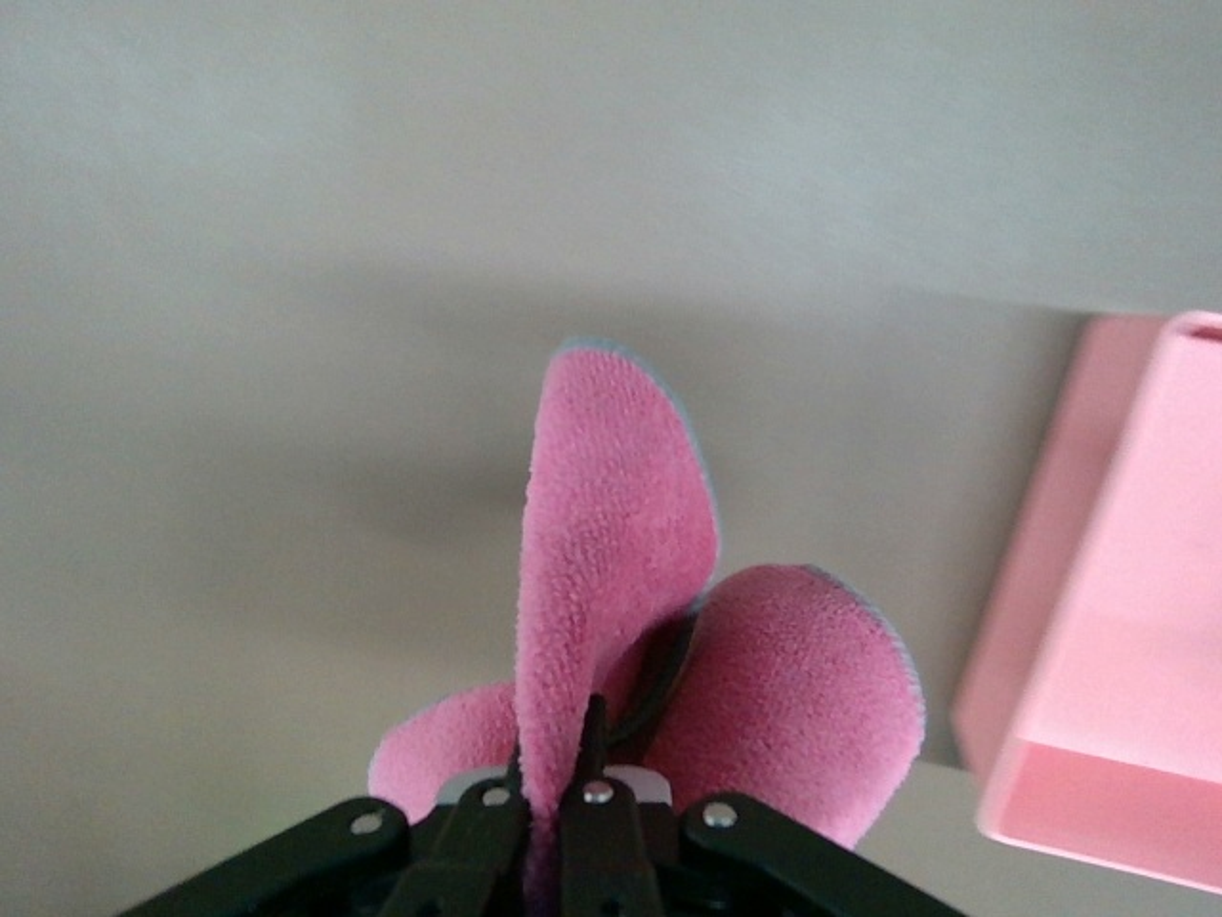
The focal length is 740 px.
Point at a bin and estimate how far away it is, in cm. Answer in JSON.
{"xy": [1125, 631], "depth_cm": 49.2}
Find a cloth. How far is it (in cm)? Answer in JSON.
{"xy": [621, 574], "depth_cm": 15.7}
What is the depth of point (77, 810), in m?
0.706
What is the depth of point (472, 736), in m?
0.177
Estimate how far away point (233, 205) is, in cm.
50.7
